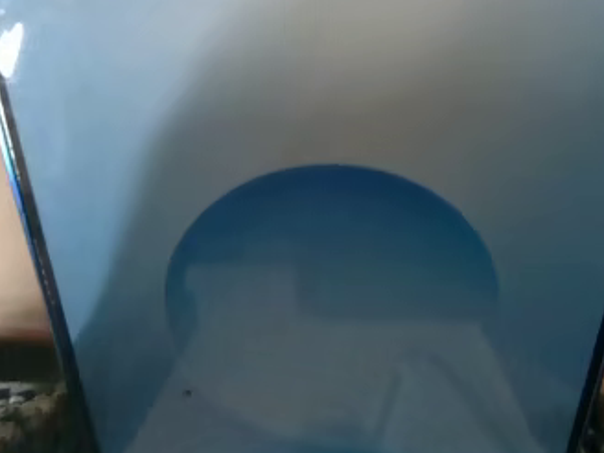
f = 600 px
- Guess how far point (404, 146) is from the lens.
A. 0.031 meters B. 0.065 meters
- B
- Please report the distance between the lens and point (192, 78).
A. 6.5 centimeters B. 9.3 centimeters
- A
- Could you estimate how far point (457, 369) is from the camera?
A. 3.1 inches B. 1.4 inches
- A
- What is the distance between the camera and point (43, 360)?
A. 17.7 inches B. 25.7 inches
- A
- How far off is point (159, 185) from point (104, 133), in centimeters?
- 0.8 centimeters
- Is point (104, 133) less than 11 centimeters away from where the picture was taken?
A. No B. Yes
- B
